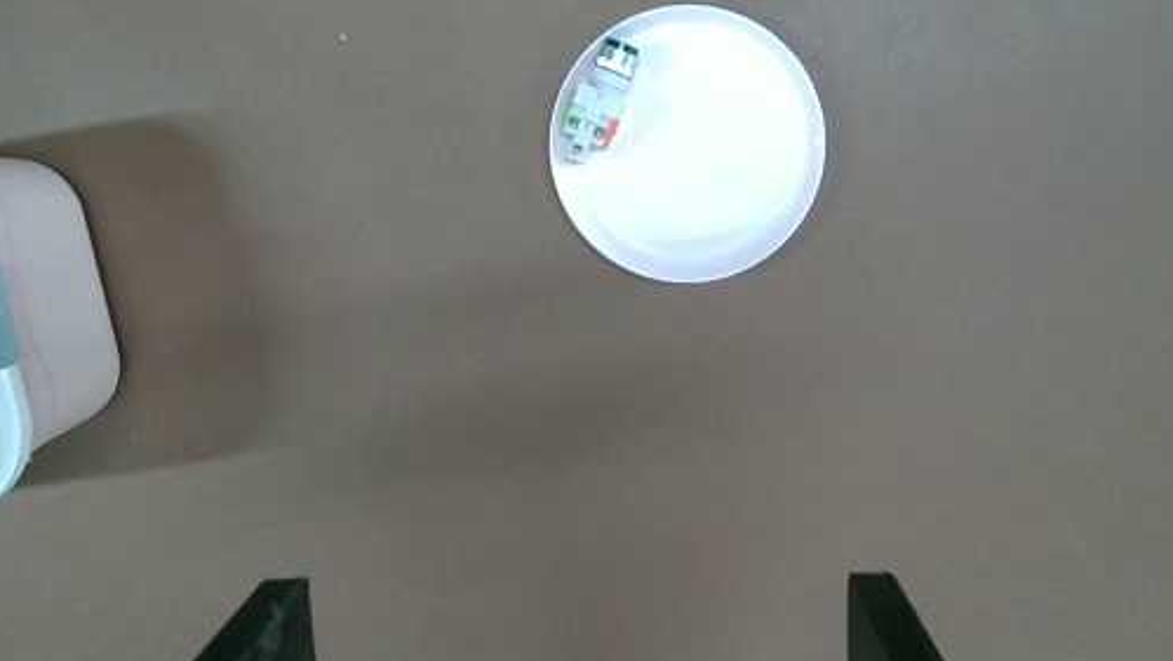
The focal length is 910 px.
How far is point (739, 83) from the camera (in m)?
0.609
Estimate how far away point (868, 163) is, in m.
0.616
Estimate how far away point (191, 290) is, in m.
0.669
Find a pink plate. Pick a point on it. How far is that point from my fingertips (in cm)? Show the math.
Where the fingertips would meet: at (580, 594), depth ~ 16.4 cm
Pink plate: at (718, 189), depth ~ 62.3 cm
Forward = object depth - fingertip depth = 62.3 - 16.4 = 45.9 cm
Right of the fingertips ~ 6.4 cm
Down from the fingertips ~ -11.0 cm
Total distance = sqrt(forward**2 + right**2 + down**2) = sqrt(45.9**2 + 6.4**2 + (-11.0)**2) = 47.6 cm
